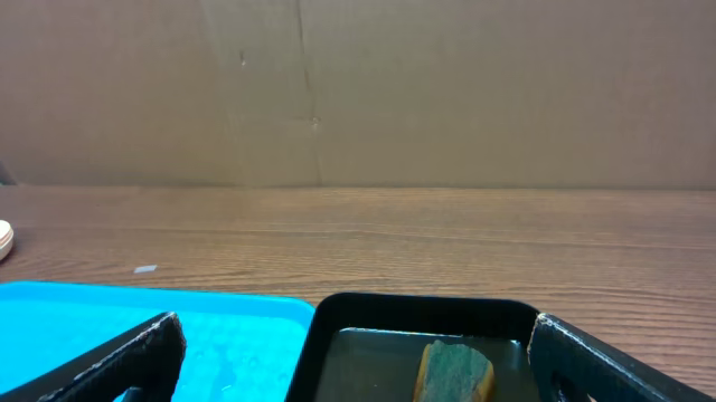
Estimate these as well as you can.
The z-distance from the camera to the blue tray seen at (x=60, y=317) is 14.9 in.
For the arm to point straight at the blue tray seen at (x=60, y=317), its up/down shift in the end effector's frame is 7.9 in down.
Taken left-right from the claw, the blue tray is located 12.3 in to the left.
